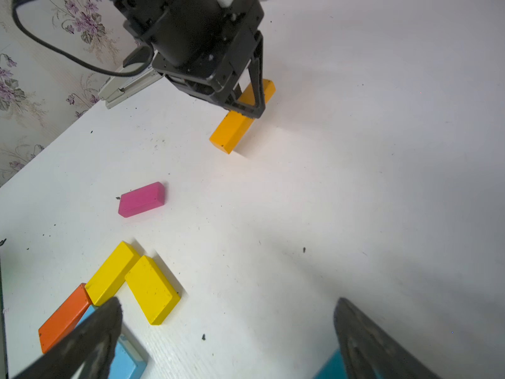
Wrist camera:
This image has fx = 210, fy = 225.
Q1. The magenta block @ x=144, y=199 — depth? No need to be exact. Answer in a sentence.
A1. The z-distance from the camera to the magenta block @ x=144, y=199 is 276 mm.

Q2. You're looking through the wrist camera. How would you move to aim straight at the light blue block @ x=127, y=366? No need to be exact. Answer in a sentence.
A2. The gripper is lined up with the light blue block @ x=127, y=366 once it moves 82 mm left and 121 mm down.

Q3. Gripper-to-orange block @ x=62, y=321 alignment offset, please. No need to be exact. Answer in a sentence.
A3. You point straight at the orange block @ x=62, y=321 after moving 172 mm left and 132 mm down.

Q4. Estimate the distance from the camera to the orange block @ x=62, y=321. No need to be exact. Answer in a sentence.
A4. Seen from the camera, the orange block @ x=62, y=321 lies at a depth of 226 mm.

Q5. Give me the fingertip distance to the yellow block @ x=157, y=297. No need to be exact. Answer in a sentence.
A5. The yellow block @ x=157, y=297 is located 133 mm from the end effector's fingertips.

Q6. left or right of the gripper, the magenta block @ x=144, y=199? Tell me briefly.
A6. Measured against the claw, the magenta block @ x=144, y=199 lies left.

